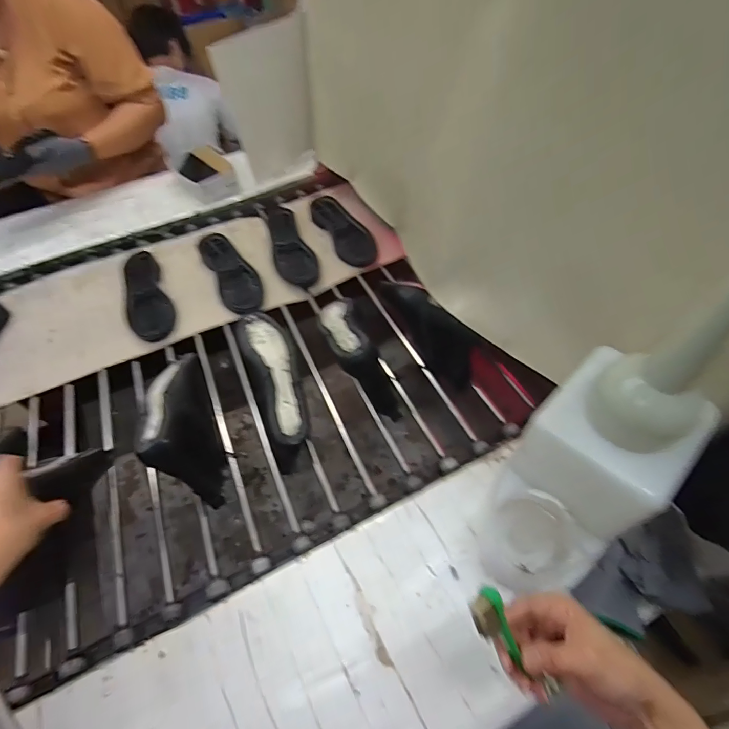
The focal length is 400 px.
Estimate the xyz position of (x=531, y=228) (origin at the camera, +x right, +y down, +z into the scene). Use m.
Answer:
(0.218, -0.178, 0.520)

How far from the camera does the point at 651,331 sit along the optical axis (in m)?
0.421

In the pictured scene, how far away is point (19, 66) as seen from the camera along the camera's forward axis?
912 millimetres

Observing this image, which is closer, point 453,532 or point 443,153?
point 453,532

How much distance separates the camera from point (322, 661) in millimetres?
428

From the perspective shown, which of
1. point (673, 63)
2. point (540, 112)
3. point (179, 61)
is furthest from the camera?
point (179, 61)

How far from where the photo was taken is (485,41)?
47.4cm

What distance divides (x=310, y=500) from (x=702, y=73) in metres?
0.715

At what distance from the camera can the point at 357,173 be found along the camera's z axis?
2.873ft

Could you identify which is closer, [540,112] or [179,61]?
[540,112]

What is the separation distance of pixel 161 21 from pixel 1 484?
2.186 metres

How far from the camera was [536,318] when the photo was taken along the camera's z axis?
0.559 m

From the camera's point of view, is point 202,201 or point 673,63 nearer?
point 673,63

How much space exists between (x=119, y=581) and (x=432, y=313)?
1.940 feet

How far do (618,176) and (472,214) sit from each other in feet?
0.665

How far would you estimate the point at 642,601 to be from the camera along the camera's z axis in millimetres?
432

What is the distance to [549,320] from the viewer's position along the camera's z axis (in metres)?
0.545

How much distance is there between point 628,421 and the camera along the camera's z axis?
1.218 ft

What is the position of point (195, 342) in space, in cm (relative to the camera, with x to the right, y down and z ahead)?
(-31.4, -4.1, 74.1)

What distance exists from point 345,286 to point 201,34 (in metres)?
1.857

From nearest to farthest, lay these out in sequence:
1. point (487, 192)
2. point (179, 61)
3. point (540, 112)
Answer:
point (540, 112) < point (487, 192) < point (179, 61)

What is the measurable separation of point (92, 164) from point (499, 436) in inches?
45.33

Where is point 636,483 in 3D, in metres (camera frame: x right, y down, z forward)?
(0.250, 0.109, 0.370)
